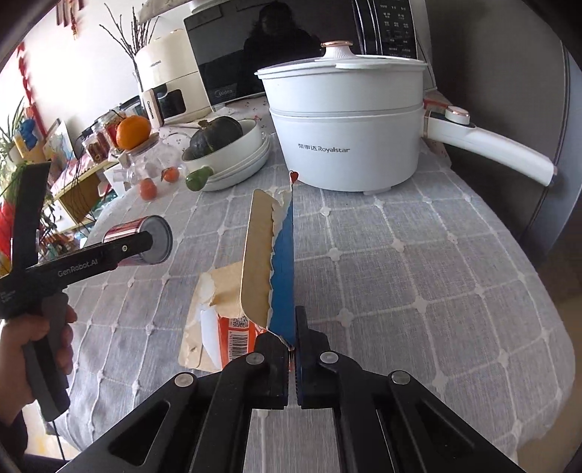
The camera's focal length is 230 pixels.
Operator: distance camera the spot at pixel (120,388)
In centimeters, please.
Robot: 15.3
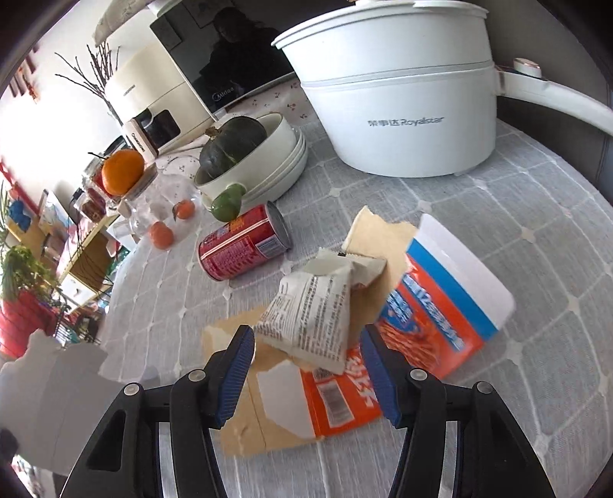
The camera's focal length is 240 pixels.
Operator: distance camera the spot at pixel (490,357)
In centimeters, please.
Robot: 10.7
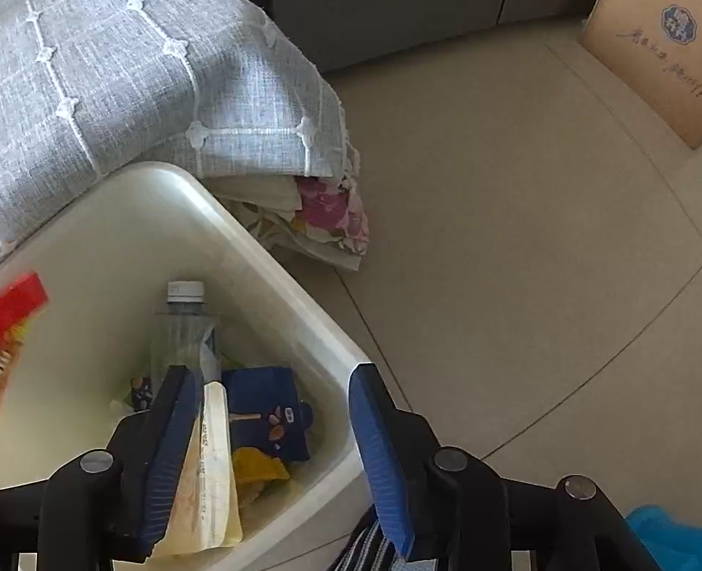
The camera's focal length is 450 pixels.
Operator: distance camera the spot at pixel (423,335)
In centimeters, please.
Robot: 49.3
